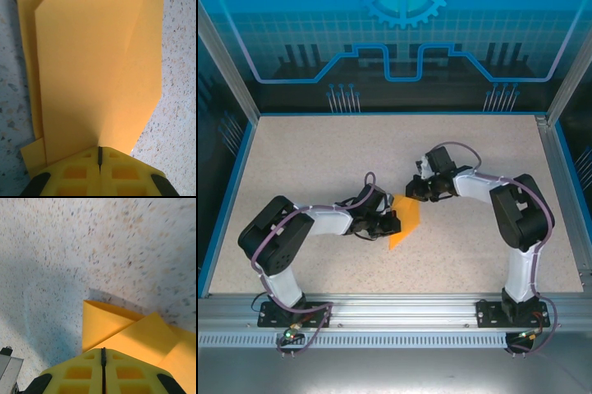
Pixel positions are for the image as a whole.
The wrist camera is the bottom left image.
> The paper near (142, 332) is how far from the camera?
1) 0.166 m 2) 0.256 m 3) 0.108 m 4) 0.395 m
3)
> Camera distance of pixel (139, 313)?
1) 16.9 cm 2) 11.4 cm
2)
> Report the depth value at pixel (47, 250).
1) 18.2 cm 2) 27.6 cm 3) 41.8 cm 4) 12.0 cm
1)
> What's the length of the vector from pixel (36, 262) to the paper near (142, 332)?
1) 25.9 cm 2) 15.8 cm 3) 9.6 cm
2)
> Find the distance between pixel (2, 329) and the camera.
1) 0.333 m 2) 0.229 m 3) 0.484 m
1)
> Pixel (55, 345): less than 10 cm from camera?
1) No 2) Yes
1)
